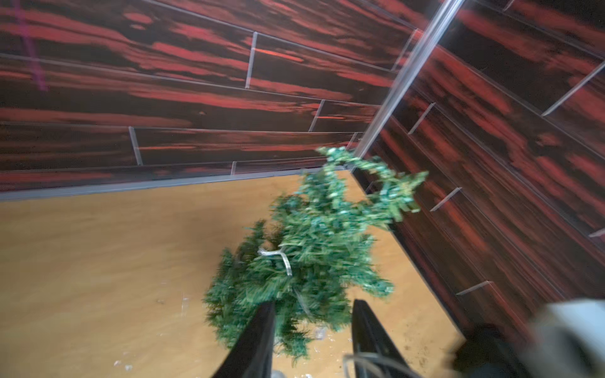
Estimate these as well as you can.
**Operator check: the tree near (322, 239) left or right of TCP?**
Right

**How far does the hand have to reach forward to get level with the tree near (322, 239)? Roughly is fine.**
4in

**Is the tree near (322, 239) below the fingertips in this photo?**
No

